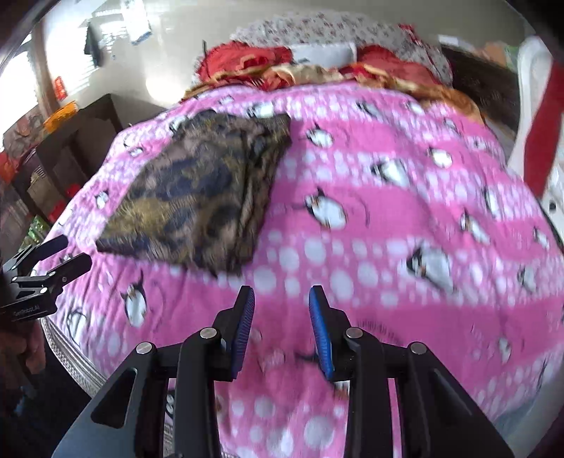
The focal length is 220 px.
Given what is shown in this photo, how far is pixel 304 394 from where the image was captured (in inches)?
4.15

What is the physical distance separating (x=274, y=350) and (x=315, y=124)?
290mm

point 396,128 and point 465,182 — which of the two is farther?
point 396,128

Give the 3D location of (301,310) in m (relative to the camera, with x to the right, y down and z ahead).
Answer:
(0.013, 0.050, 0.141)

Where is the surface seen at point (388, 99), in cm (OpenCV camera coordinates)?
(19.4, -25.1, 30.3)

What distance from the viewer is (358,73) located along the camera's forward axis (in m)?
0.40

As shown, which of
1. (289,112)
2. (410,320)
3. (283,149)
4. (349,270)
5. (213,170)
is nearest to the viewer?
(410,320)

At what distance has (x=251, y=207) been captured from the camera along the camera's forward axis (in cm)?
19.6

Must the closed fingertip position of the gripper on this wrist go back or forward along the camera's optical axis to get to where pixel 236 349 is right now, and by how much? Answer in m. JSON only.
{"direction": "back", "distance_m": 0.057}

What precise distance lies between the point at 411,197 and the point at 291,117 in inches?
8.51

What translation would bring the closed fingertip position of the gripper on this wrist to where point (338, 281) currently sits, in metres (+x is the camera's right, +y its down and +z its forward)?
(0.040, -0.004, 0.023)

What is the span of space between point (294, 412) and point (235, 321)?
76 millimetres

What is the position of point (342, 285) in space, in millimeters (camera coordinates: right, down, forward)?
(44, 35, 150)

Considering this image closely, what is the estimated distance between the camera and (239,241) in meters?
0.18

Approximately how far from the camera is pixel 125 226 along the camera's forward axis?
195 mm

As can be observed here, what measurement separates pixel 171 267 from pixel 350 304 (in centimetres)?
15.2

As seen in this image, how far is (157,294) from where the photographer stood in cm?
16.1

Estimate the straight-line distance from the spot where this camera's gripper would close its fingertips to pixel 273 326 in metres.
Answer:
0.03

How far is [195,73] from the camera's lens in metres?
0.79

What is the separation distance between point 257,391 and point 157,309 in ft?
0.34

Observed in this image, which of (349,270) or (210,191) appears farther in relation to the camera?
(210,191)

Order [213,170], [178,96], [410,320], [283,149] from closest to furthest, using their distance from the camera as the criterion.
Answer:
[410,320]
[213,170]
[283,149]
[178,96]

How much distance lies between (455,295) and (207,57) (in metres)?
1.21

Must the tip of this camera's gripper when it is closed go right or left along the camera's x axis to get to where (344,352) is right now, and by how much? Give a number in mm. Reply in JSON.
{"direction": "right", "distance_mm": 22}

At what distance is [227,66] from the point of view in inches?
26.60

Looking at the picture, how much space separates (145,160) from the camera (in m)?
0.33

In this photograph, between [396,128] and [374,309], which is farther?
[396,128]
